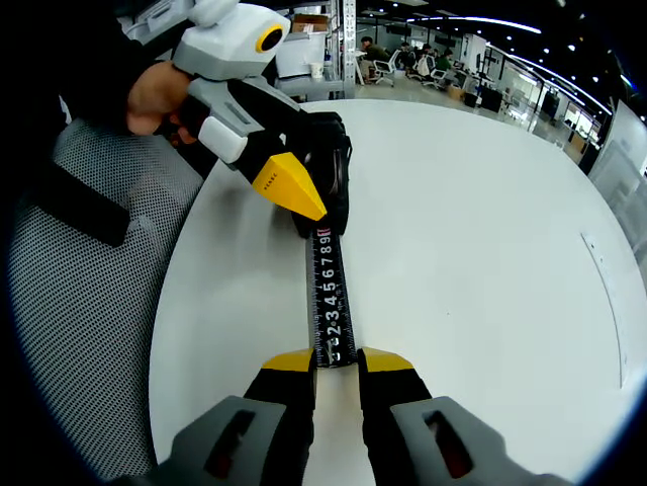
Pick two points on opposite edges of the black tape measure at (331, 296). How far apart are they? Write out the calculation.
True span ≈ 2.3 cm
Edges: (311, 300), (347, 294)
Apparent span = sqrt((347 - 311)^2 + (300 - 294)^2) = 36 px
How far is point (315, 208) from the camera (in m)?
0.13
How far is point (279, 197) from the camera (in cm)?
12.9
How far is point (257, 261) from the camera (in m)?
0.17
